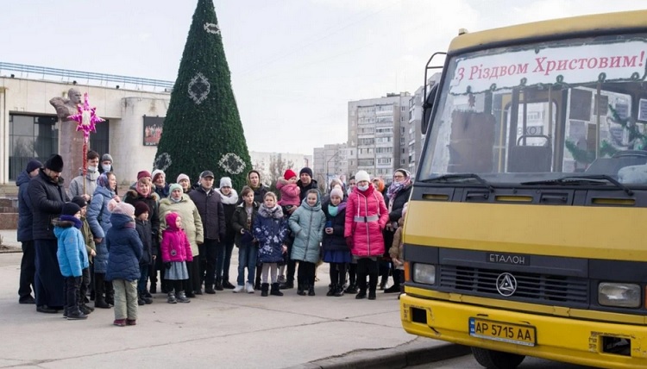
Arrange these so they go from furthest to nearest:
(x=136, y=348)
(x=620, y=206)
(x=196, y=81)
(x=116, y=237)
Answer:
1. (x=196, y=81)
2. (x=116, y=237)
3. (x=136, y=348)
4. (x=620, y=206)

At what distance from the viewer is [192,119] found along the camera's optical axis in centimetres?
1659

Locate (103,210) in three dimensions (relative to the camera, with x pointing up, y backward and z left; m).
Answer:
(-0.35, -10.75, 2.95)

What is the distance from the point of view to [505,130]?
270 inches

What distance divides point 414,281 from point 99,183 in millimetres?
5463

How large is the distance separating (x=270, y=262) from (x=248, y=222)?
782mm

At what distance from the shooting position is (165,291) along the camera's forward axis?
12391mm

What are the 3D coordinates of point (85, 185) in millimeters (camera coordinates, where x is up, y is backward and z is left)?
(-18, -11133, 3296)

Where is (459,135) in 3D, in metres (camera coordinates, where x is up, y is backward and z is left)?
(0.43, -7.05, -1.19)

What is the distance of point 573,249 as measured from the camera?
588cm

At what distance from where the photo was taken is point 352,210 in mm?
11844

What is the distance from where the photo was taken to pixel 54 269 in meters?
10.1

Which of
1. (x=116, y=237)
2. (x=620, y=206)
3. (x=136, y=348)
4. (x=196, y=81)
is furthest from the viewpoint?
(x=196, y=81)

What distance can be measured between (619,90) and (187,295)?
7485 mm

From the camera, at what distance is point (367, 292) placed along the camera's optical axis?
520 inches

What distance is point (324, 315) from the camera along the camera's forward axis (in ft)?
33.7

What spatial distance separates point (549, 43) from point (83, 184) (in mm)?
6962

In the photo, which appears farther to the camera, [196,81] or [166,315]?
[196,81]

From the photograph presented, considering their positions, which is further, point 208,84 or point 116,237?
point 208,84

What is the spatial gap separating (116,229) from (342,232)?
396 cm

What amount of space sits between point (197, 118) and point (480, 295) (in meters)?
11.1

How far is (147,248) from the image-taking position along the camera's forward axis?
1083cm

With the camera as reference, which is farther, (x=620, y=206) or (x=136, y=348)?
(x=136, y=348)
